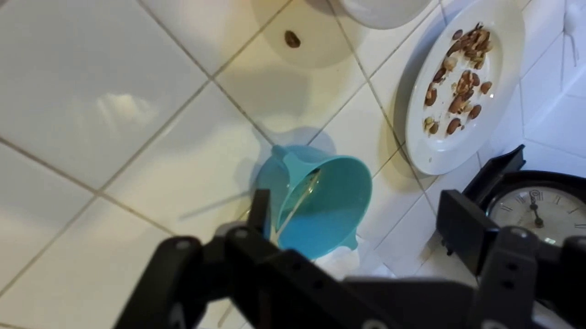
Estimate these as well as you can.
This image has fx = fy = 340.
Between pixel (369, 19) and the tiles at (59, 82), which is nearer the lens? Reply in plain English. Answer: In the comparison between the tiles at (59, 82) and pixel (369, 19), the closer to the camera is the tiles at (59, 82).
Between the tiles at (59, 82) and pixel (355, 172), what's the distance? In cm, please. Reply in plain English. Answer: The actual distance between the tiles at (59, 82) and pixel (355, 172) is close to 22 cm.
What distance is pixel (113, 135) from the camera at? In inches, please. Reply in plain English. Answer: Seen from the camera, pixel (113, 135) lies at a depth of 9 in.
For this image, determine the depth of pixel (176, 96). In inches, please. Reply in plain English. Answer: Relative to the camera, pixel (176, 96) sits at a depth of 9 in.
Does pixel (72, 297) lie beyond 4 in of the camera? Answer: Yep
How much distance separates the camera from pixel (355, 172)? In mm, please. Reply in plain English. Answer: Pixel (355, 172) has a depth from the camera of 288 mm.
